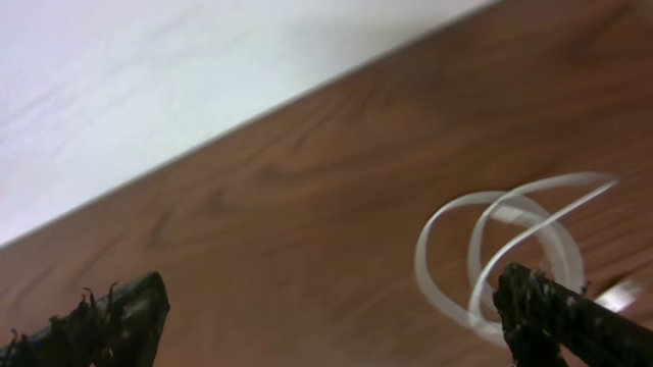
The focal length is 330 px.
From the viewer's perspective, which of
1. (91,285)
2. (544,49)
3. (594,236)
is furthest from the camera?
(91,285)

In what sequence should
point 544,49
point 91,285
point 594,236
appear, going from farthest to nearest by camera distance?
point 91,285 > point 544,49 > point 594,236

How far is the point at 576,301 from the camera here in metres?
0.069

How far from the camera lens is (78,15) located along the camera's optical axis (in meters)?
0.230

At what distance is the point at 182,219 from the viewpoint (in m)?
0.397

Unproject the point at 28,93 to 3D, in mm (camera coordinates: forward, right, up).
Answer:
(272, -245, 74)

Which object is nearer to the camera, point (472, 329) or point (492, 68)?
point (472, 329)

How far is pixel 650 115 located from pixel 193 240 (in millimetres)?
454

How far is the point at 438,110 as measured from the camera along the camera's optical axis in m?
0.332

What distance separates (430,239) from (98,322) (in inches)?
10.84

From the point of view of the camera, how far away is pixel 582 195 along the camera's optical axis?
0.895 feet

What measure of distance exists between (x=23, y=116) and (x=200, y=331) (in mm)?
263

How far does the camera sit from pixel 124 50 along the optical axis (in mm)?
264

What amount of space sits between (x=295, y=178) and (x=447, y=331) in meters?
0.206

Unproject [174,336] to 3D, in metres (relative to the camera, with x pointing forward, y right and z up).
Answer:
(0.358, -0.162, -0.169)

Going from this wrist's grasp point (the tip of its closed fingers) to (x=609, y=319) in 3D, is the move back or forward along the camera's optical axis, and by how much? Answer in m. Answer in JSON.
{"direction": "back", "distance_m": 0.033}

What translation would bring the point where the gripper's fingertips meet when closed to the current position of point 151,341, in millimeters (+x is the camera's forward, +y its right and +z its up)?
(-8, -45, -7)

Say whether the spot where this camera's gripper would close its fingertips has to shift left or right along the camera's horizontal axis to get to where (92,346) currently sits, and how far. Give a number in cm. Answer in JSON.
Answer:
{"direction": "left", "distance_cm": 4.7}

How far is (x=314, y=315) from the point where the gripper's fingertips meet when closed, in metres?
0.241

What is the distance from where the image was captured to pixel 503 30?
33.2 cm

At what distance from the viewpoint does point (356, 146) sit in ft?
1.149

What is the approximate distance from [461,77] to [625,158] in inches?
6.01

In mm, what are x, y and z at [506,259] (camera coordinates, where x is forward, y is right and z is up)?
(278, 155, -66)

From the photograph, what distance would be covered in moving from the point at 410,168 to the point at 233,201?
201mm

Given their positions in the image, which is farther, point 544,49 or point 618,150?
point 544,49

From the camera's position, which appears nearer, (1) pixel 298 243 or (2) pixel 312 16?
(2) pixel 312 16

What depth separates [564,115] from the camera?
0.293 m
